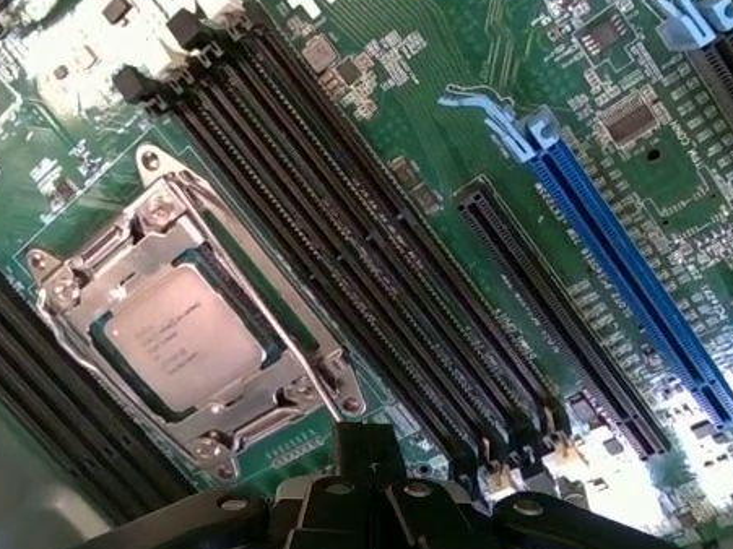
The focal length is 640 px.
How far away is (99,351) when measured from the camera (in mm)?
202

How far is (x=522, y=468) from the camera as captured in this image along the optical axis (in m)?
0.181

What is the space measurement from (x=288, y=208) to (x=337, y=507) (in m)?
0.091

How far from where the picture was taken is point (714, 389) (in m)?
0.169

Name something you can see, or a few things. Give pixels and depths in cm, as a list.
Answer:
- metal retention bracket (80, 298): 19.4 cm
- motherboard (446, 83): 15.9 cm
- cpu (187, 340): 19.1 cm

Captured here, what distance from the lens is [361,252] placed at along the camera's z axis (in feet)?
0.589

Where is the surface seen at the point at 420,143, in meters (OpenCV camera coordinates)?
(0.014, -0.034, 0.166)

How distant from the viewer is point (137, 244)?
187mm

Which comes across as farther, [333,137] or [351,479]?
[333,137]

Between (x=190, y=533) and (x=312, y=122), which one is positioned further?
(x=312, y=122)

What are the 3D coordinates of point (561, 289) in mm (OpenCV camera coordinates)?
(50, 4, 169)

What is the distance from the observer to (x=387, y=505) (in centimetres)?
11.1

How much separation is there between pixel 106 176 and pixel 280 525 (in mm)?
121

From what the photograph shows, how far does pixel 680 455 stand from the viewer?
189 millimetres

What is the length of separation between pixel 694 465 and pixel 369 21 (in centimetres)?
15.3

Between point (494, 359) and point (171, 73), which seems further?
point (494, 359)

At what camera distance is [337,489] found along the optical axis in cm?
11.1

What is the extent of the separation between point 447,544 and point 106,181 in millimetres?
144
